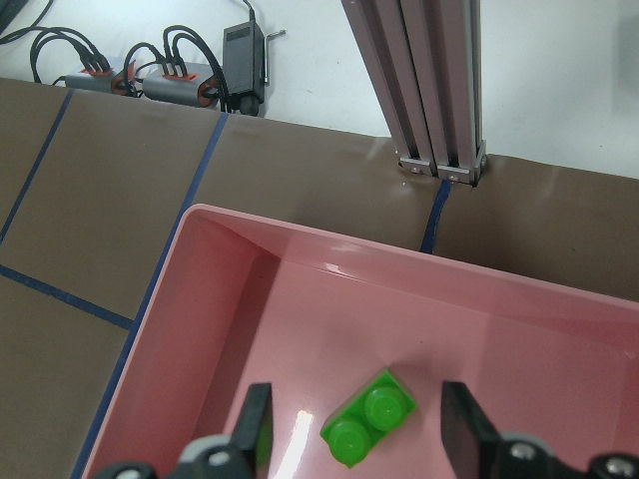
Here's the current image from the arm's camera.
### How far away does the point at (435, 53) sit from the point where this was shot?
The point at (435, 53) sits 25.5 cm from the camera.

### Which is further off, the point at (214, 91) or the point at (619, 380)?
Ranking the point at (214, 91) and the point at (619, 380) by depth, the farther comes out as the point at (214, 91).

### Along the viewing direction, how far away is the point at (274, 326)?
The point at (274, 326) has a depth from the camera of 40.0 cm.

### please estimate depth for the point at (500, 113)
The scene depth at the point at (500, 113) is 44.8 cm.

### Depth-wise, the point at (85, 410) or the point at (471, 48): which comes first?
Of the two, the point at (85, 410) and the point at (471, 48), the one nearest the camera is the point at (471, 48).

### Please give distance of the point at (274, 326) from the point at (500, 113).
Straight-line distance, the point at (274, 326) to the point at (500, 113): 29.6 cm.

